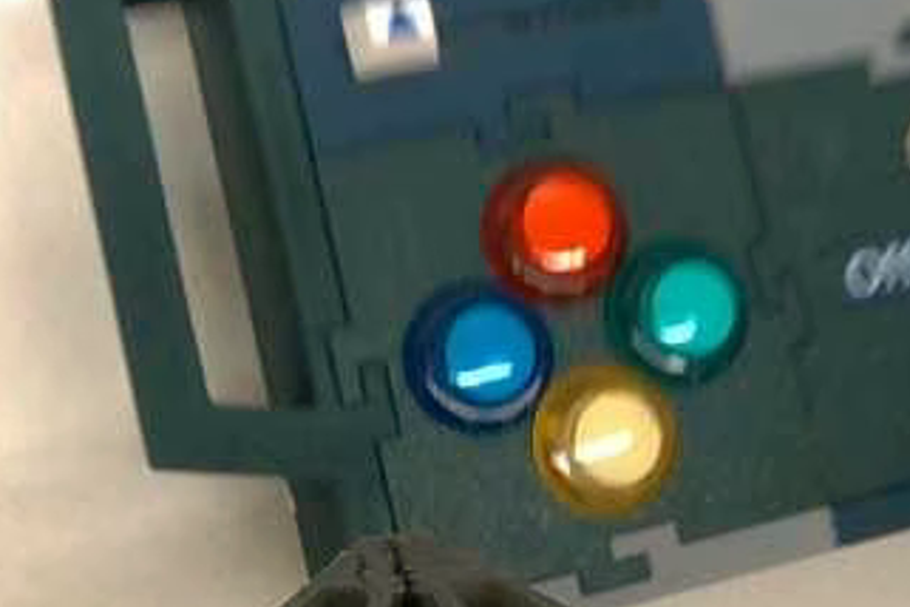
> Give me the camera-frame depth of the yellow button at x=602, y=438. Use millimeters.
265 millimeters or so.
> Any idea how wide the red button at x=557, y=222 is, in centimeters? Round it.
Close to 3 centimeters.
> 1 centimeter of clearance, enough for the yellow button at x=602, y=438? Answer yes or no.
No.
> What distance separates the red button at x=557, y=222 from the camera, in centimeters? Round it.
It's roughly 27 centimeters from the lens.
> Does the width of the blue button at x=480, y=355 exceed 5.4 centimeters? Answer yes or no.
No.
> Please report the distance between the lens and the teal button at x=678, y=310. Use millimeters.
I'd say 269 millimeters.
